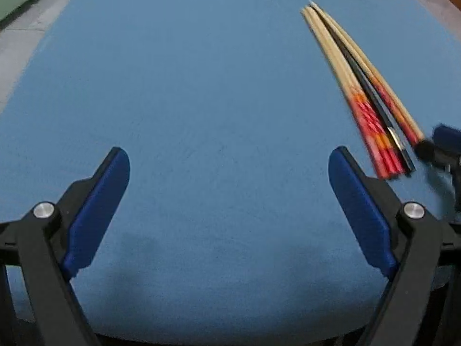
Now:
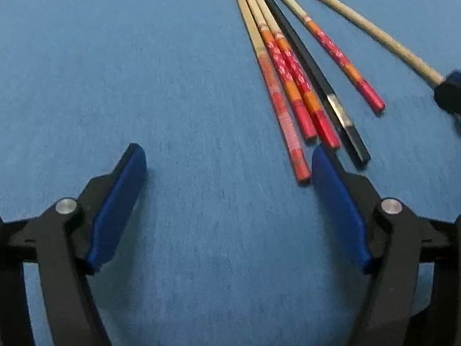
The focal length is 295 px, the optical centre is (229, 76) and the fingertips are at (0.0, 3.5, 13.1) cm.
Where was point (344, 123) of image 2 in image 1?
[397, 146]
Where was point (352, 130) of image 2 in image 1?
[402, 151]
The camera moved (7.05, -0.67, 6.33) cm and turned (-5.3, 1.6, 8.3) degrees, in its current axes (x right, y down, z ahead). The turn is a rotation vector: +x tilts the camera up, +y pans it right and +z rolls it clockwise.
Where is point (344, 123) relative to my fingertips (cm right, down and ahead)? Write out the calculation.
Same point in image 1: (397, 146)
Lens distortion: too large to triangulate
Estimated depth ≈ 13.3 cm
Right of the camera ≈ 5.5 cm
Down from the camera ≈ 2.3 cm
Offset = (right, down, depth) - fingertips = (5.5, 2.3, 13.3) - (0.0, 3.5, 13.1) = (5.5, -1.2, 0.2) cm
If I closed now, would that point be between the fingertips? no
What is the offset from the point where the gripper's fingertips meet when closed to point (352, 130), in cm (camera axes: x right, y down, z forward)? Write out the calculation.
Same point in image 1: (402, 151)
Lens distortion: too large to triangulate
Estimated depth ≈ 13.0 cm
Right of the camera ≈ 5.8 cm
Down from the camera ≈ 2.6 cm
Offset = (right, down, depth) - fingertips = (5.8, 2.6, 13.0) - (0.0, 3.5, 13.1) = (5.8, -0.9, -0.1) cm
If I closed now, would that point be between the fingertips? no
